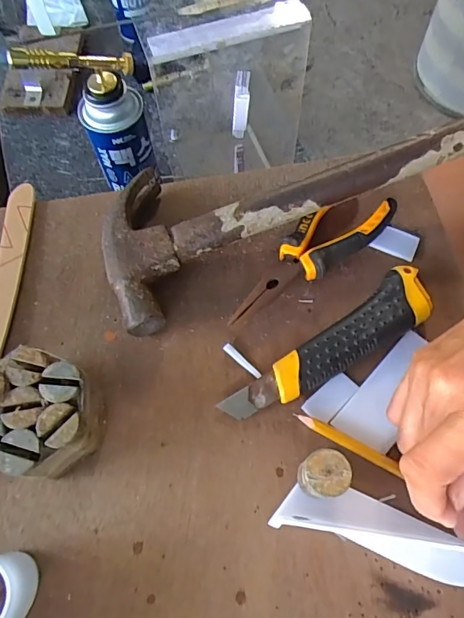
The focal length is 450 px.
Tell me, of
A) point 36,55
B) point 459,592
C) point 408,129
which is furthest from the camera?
point 408,129

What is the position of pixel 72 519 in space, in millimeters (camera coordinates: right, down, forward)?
(-101, 133, 284)

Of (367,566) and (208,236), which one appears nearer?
(367,566)

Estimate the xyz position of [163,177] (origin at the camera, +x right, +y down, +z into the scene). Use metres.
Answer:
(-0.094, -0.181, 0.618)

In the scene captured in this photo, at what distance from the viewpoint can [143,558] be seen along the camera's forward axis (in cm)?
27.5

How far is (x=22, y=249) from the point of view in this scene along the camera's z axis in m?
0.36

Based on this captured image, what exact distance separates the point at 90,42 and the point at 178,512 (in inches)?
29.81

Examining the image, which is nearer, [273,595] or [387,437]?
[273,595]

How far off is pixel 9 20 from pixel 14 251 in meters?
0.64

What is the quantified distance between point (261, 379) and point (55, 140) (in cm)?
52.8

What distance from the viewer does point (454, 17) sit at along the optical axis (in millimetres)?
1201

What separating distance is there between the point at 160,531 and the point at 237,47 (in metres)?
0.41

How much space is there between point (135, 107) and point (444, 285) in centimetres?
34.3

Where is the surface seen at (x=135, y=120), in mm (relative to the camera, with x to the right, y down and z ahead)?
(-100, -194, 463)

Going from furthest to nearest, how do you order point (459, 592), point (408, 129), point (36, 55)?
point (408, 129) → point (36, 55) → point (459, 592)

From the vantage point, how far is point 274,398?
0.30 m

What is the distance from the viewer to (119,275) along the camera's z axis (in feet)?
1.05

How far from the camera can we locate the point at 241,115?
445 millimetres

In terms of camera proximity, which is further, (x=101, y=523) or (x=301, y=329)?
(x=301, y=329)

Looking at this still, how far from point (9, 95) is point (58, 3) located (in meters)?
0.23

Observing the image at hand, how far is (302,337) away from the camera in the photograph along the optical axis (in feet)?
1.08

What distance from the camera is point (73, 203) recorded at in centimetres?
37.5

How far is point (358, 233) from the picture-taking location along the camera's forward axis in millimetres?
337
